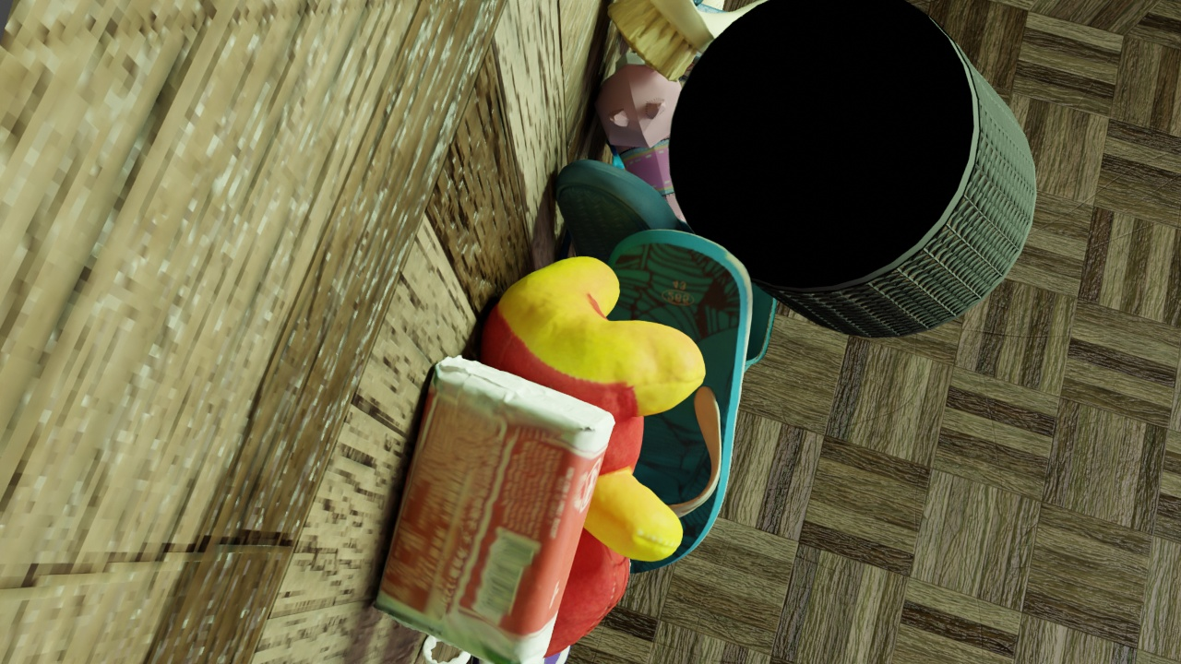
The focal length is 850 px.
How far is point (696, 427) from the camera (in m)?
0.50
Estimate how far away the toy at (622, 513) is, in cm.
44.2
